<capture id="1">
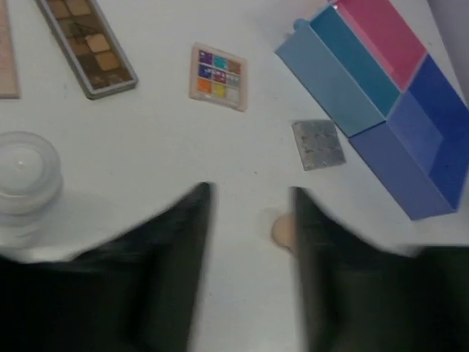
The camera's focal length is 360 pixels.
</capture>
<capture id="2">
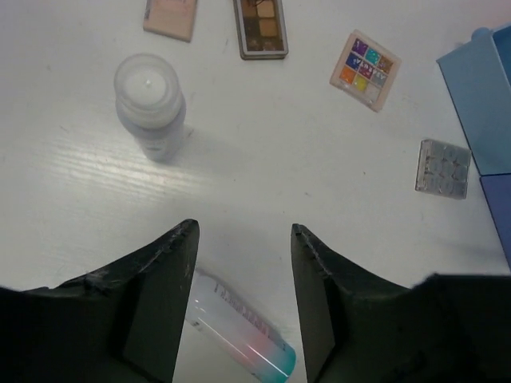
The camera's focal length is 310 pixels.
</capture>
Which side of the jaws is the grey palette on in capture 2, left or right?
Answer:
right
